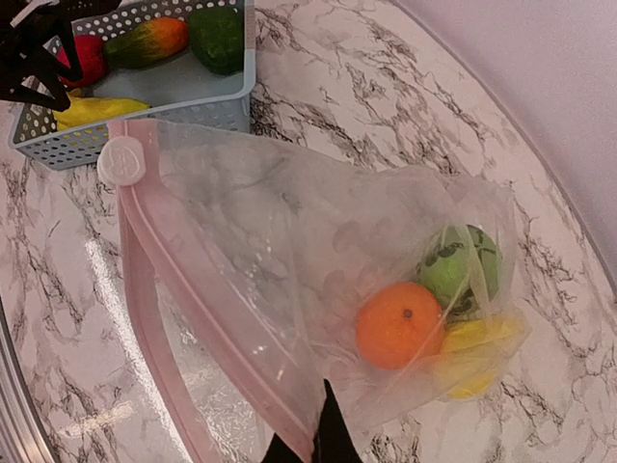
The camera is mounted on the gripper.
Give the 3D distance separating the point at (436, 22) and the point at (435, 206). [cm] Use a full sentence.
The point at (435, 206) lies at a distance from the point at (436, 22) of about 31.5 cm.
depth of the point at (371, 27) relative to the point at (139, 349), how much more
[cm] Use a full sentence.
From the viewpoint, the point at (371, 27) is farther than the point at (139, 349) by approximately 13.2 cm.
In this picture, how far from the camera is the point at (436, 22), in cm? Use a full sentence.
The point at (436, 22) appears at a camera distance of 42.3 cm.
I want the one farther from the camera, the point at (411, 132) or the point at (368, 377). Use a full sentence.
Depth comparison of the point at (411, 132) and the point at (368, 377): the farther is the point at (411, 132).
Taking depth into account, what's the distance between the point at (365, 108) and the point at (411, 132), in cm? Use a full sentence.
The distance separating the point at (365, 108) and the point at (411, 132) is roughly 6.1 cm.
